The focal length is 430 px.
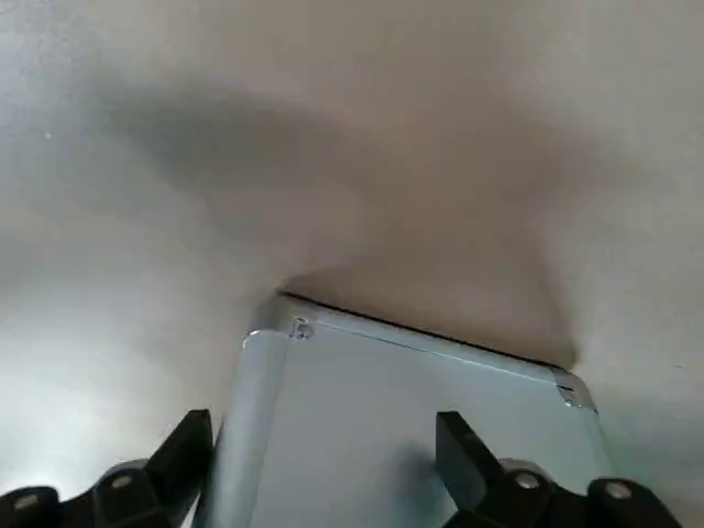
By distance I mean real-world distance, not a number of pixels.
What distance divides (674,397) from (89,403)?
333 mm

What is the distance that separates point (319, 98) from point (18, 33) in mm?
81

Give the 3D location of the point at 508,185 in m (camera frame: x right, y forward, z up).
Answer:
(0.049, 0.135, 0.026)

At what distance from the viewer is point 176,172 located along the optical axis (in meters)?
0.14

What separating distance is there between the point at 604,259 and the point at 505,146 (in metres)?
0.06

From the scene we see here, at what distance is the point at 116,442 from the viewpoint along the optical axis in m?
0.31

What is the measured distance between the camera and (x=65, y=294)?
189 mm

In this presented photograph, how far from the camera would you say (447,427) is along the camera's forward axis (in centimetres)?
12.7

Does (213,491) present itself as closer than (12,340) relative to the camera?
Yes

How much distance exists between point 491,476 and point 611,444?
20.7 cm

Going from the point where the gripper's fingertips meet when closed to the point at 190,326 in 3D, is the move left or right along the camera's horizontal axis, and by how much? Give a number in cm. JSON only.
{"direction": "left", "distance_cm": 6.8}

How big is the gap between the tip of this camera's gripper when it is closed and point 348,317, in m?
0.04

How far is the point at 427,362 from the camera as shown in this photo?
0.555 feet

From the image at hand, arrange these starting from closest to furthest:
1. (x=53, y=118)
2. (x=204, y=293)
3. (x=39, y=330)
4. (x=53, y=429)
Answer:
(x=53, y=118)
(x=204, y=293)
(x=39, y=330)
(x=53, y=429)

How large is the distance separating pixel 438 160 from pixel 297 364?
0.273ft

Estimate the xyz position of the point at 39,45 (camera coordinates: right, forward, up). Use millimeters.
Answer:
(-85, 114, 59)

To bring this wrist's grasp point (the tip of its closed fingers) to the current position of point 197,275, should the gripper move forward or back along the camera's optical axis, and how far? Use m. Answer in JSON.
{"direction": "forward", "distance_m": 0.019}

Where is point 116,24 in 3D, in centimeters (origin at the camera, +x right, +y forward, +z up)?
(-6.1, 10.9, 6.2)

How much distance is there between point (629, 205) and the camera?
5.39 inches

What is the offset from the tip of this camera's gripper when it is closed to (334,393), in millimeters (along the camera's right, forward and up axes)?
(2, -8, 11)

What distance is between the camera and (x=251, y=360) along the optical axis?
148 mm

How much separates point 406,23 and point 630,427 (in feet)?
0.81

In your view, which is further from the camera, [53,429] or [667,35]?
[53,429]

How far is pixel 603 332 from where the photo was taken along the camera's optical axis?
0.600 ft

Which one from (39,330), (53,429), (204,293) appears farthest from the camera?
(53,429)

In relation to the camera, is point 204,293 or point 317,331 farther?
point 204,293

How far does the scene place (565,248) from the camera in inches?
5.95
